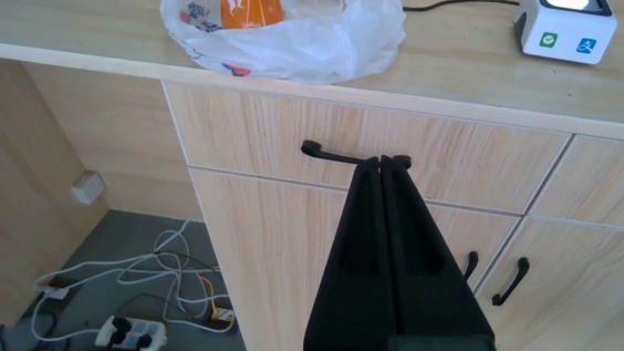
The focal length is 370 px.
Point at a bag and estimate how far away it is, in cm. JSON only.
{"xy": [333, 43], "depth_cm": 31.5}
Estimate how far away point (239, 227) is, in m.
0.578
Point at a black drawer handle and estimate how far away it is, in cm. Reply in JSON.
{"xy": [500, 298], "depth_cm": 60.7}
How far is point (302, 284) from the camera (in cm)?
67.4
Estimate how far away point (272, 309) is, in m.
0.759
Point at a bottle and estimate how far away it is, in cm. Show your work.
Location: (251, 8)
Edge pixels: (221, 3), (279, 0)
Size in pixels = sqrt((279 - 221)^2 + (3 - 0)^2) = 58 px
Physical size ≈ 6.1 cm
Depth = focal length * physical size / size in pixels = 370 * 6.1 / 58 = 38.9 cm
